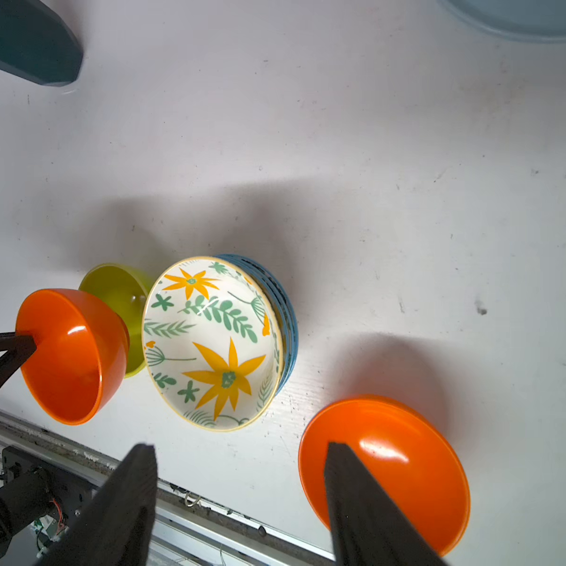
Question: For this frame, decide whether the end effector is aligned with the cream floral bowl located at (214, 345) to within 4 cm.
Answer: No

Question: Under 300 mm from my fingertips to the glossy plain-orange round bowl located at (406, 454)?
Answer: Yes

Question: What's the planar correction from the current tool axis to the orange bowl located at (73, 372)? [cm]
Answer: The in-plane displacement from the gripper axis to the orange bowl located at (73, 372) amounts to 15.6 cm to the left and 11.6 cm down.

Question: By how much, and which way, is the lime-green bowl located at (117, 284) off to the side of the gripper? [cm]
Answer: Should be 13.8 cm to the left.

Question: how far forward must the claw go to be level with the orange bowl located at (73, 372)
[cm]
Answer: Close to 16.6 cm.

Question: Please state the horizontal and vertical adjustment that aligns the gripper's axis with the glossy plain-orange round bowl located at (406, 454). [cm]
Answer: Move the gripper 13.0 cm to the right and 13.7 cm down.

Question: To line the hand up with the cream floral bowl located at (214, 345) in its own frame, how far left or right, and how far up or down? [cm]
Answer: To center the cream floral bowl located at (214, 345) on the tool axis, the gripper moves 2.3 cm to the left and 8.7 cm down.

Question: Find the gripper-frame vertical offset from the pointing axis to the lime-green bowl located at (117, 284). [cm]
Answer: The gripper's vertical error to the lime-green bowl located at (117, 284), expressed in its own frame, is 7.4 cm down.

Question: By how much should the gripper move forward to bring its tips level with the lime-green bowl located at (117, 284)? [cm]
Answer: That'd be 25.3 cm.

